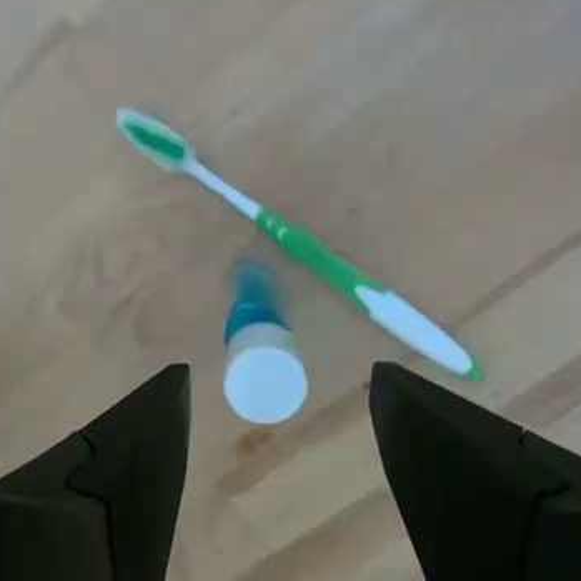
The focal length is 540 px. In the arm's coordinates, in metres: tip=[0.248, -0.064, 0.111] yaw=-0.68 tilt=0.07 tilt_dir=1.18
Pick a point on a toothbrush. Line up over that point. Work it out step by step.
Toothbrush: at (153, 139)
Where the gripper would land: (259, 256)
Gap right in the image ≈ -0.039 m
Gap up in the image ≈ 0.047 m
Image right, in the arm's axes = (cos(yaw), sin(yaw)) = (cos(-0.68), sin(-0.68)) = (0.778, -0.629)
Image up, in the arm's axes = (-sin(yaw), cos(yaw)) = (0.629, 0.778)
Move = gap right × image right + gap up × image up = -0.039 × (0.778, -0.629) + 0.047 × (0.629, 0.778) = (-0.001, 0.061) m
Target = tip + move = (0.248, -0.064) + (-0.001, 0.061) = (0.247, -0.003) m
Length of the move = √((-0.001)² + 0.061²) = 0.061 m
Lined up to begin with (within 0.02 m)? 0.061 ≥ 0.02, so no
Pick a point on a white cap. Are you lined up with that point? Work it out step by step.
White cap: at (265, 382)
Where the gripper would land: (259, 256)
Gap right in the image ≈ -0.001 m
Gap up in the image ≈ -0.014 m
Image right, in the arm's axes = (cos(yaw), sin(yaw)) = (cos(-0.68), sin(-0.68)) = (0.778, -0.629)
Image up, in the arm's axes = (-sin(yaw), cos(yaw)) = (0.629, 0.778)
Move = gap right × image right + gap up × image up = -0.001 × (0.778, -0.629) + (-0.014) × (0.629, 0.778) = (-0.010, -0.010) m
Target = tip + move = (0.248, -0.064) + (-0.010, -0.010) = (0.238, -0.074) m
Length of the move = √((-0.010)² + (-0.010)²) = 0.014 m
Lined up (within 0.02 m)? 0.014 < 0.02, so yes
